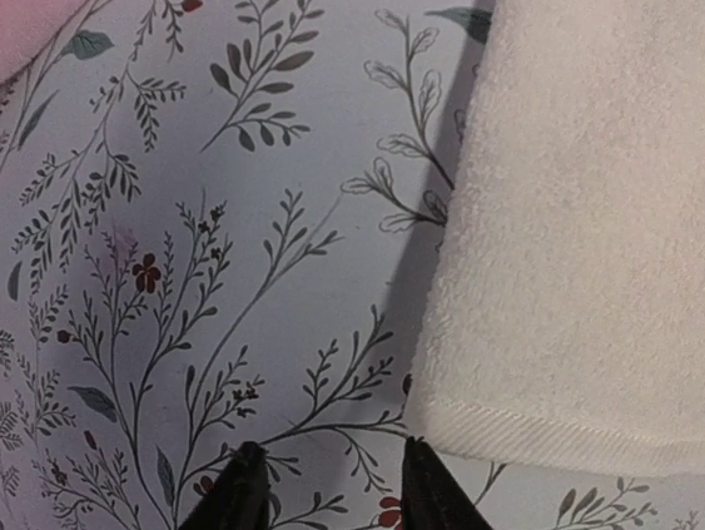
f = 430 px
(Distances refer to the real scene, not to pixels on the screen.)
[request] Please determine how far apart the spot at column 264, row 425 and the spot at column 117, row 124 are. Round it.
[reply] 13 centimeters
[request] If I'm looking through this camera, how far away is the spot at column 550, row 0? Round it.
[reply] 10 centimeters
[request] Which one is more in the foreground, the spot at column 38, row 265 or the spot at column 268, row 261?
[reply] the spot at column 268, row 261
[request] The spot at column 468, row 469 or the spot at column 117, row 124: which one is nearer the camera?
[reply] the spot at column 468, row 469
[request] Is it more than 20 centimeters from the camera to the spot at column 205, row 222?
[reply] no
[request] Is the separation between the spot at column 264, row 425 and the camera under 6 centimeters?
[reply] no
